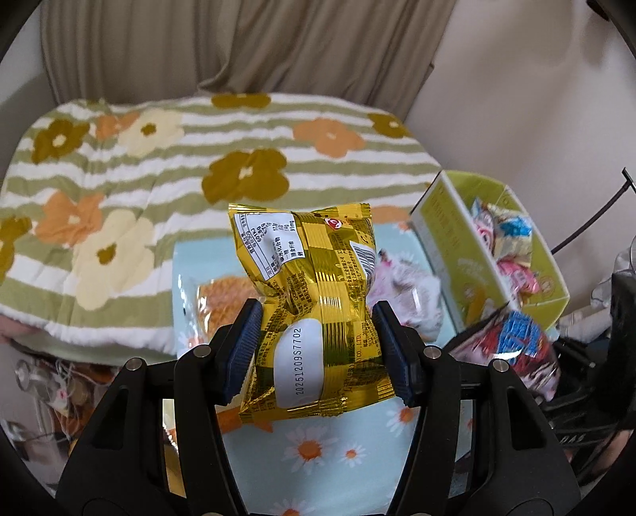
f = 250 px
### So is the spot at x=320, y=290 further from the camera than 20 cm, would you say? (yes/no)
no

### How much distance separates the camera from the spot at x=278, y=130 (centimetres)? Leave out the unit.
86.7

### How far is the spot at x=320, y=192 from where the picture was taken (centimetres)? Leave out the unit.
72.4

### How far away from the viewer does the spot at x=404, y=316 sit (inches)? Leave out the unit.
10.7

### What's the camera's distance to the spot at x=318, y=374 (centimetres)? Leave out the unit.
8.4

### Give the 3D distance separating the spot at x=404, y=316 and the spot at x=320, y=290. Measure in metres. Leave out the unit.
0.215

